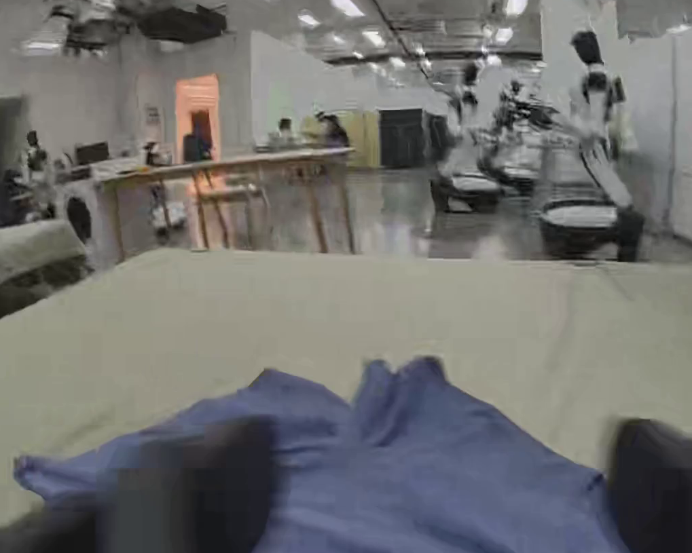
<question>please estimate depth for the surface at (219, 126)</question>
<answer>Around 710.7 cm.</answer>
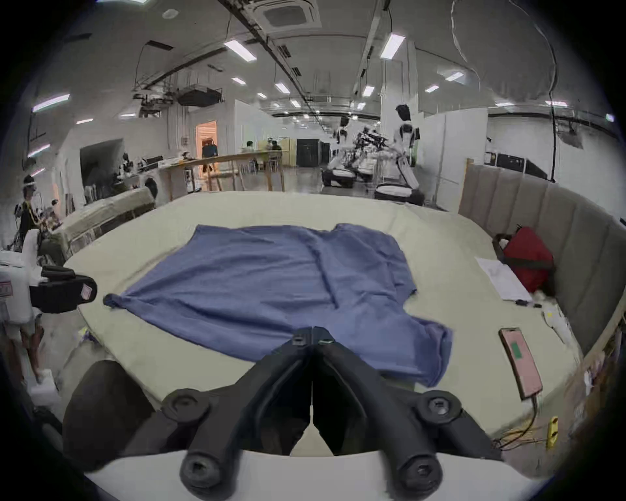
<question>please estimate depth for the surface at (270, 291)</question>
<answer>Around 33.1 cm.</answer>
